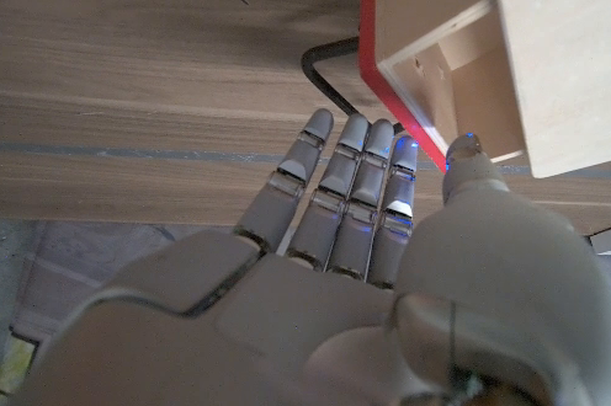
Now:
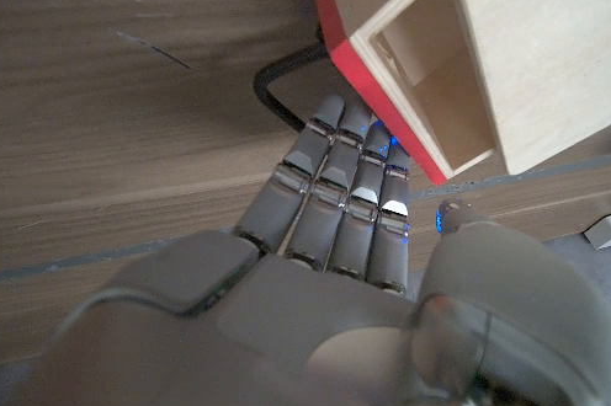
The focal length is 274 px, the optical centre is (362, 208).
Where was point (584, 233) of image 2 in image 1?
[590, 236]
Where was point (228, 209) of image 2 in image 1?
[259, 139]
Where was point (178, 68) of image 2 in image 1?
[236, 2]
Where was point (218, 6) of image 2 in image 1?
out of view
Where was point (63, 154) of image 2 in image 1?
[124, 59]
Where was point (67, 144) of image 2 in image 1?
[129, 51]
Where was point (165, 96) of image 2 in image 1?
[221, 26]
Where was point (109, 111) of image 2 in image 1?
[169, 29]
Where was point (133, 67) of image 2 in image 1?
out of view
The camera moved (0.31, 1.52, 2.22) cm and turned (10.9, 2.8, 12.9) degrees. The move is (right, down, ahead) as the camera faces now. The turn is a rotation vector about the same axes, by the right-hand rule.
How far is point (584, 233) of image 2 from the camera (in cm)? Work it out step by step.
Same point in image 1: (590, 236)
Lens distortion: small
With the camera's turn undone = (590, 236) rotated by (-10.9, -2.8, -12.9) degrees = (579, 238)
Shift in x = 579 − 584 = -5 px, too small to triangulate
Estimated depth ≈ 67.2 cm
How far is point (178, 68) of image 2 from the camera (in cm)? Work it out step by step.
Same point in image 1: (236, 2)
Lens distortion: small, but non-square pixels can throw off triangulation
Estimated depth ≈ 18.3 cm
